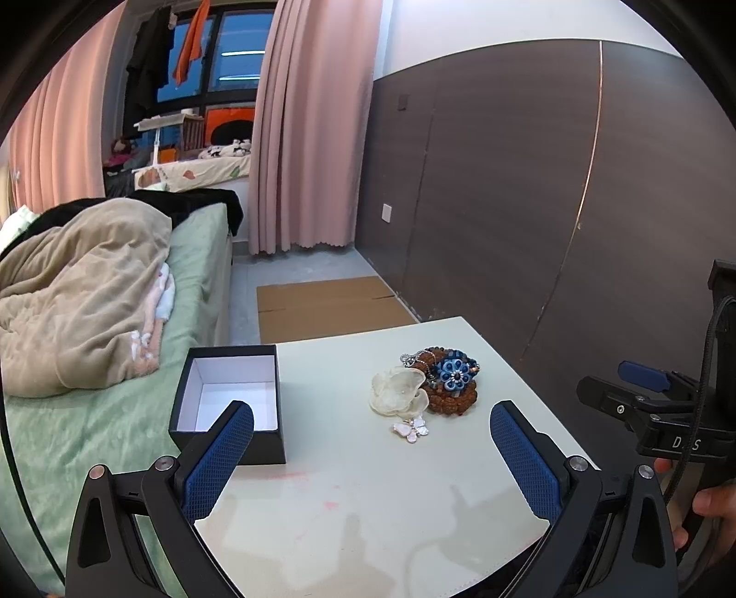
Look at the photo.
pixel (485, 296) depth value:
0.88 m
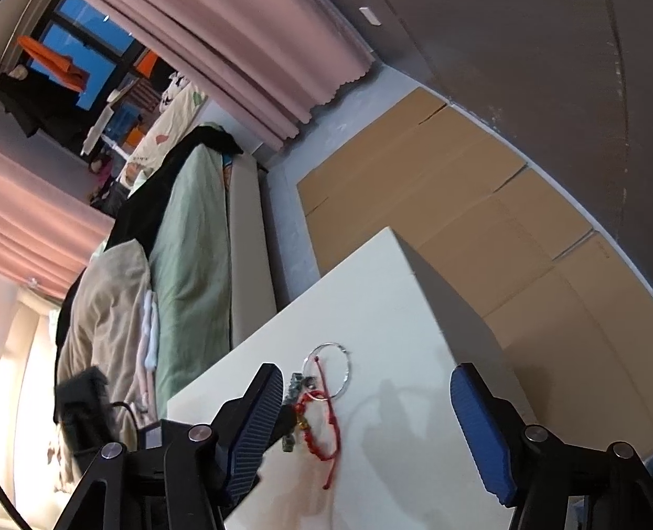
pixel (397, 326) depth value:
0.23 m
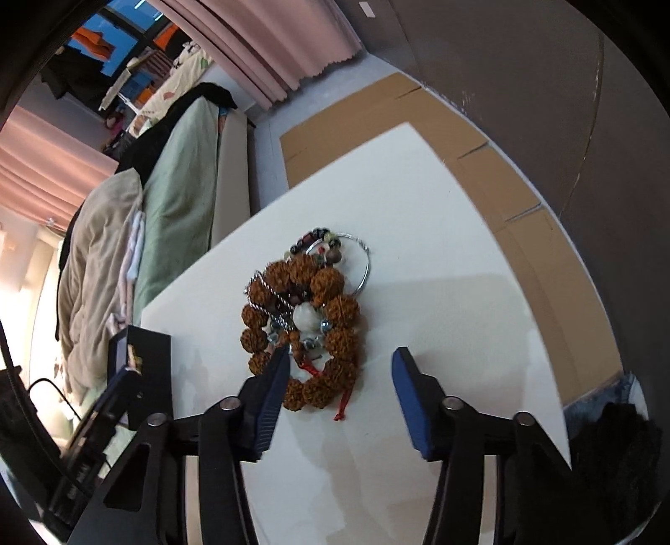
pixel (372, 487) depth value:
0.12 m
